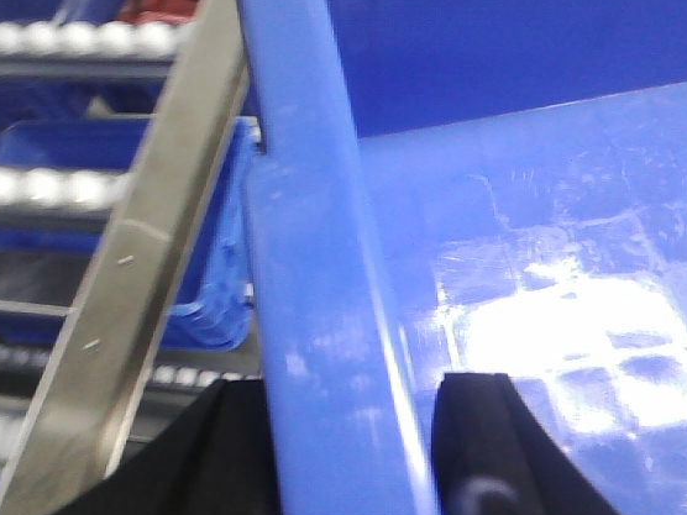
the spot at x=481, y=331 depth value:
25.9 cm
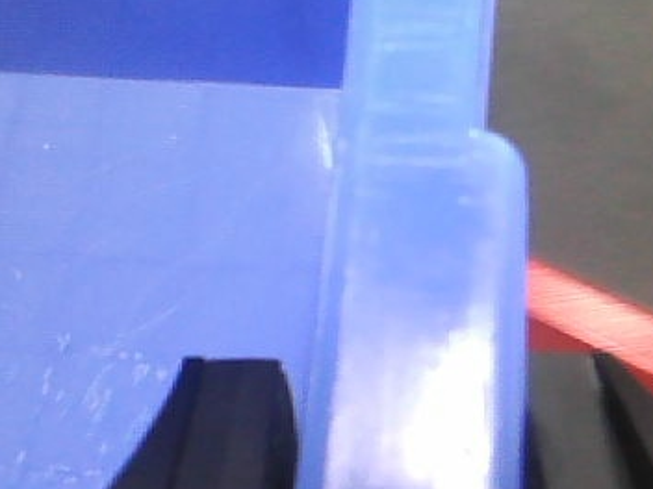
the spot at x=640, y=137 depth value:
55.3 cm
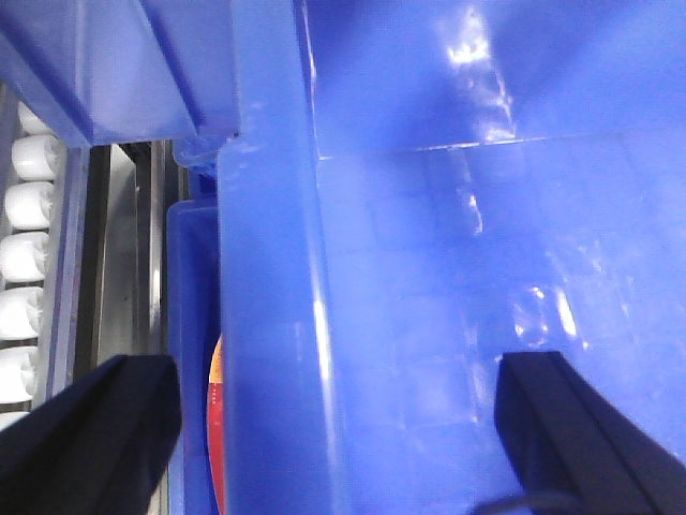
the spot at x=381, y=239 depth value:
28.8 cm
